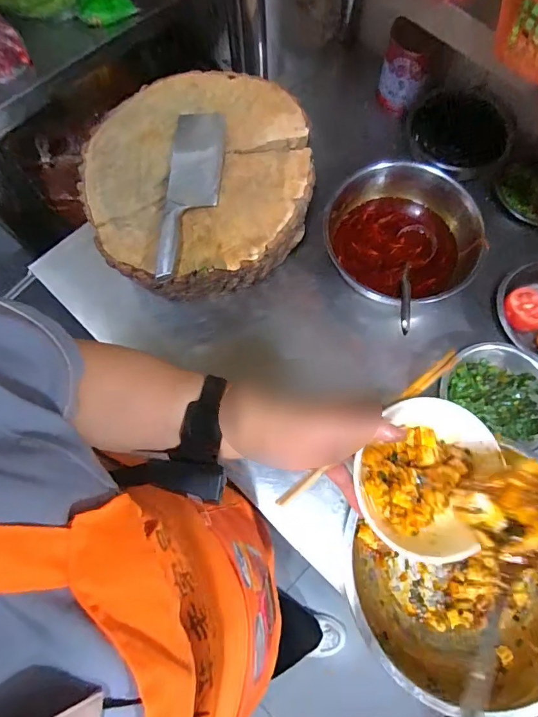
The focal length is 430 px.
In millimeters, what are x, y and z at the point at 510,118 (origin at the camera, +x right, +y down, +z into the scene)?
(404, -402, 688)

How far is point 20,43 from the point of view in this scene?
800mm

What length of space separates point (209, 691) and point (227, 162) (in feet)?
2.101

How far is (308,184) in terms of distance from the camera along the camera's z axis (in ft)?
2.058

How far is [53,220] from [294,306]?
0.700 meters

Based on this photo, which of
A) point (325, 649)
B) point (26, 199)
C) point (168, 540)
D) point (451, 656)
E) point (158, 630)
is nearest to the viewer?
point (158, 630)

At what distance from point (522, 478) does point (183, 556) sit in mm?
275

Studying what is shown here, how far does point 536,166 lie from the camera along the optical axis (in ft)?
2.292

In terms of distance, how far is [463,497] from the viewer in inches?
12.72

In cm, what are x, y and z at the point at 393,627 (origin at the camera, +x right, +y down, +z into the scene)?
(16.2, 34.3, 55.3)

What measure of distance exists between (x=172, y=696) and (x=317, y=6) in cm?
117.1

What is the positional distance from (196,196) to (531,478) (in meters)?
0.541

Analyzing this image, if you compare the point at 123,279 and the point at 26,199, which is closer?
the point at 123,279

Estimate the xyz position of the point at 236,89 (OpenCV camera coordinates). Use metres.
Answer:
(-0.049, -0.434, 0.686)

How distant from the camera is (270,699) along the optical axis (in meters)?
1.183

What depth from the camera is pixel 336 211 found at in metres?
0.741

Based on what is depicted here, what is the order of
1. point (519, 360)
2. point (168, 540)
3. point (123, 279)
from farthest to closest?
point (123, 279) > point (519, 360) > point (168, 540)

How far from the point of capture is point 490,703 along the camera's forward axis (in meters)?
0.479

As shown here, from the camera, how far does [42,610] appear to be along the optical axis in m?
0.219

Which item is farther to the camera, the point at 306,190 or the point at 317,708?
the point at 317,708

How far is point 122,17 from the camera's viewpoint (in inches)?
33.16

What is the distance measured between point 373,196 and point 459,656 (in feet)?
2.247

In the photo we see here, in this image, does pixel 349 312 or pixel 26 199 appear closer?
pixel 349 312
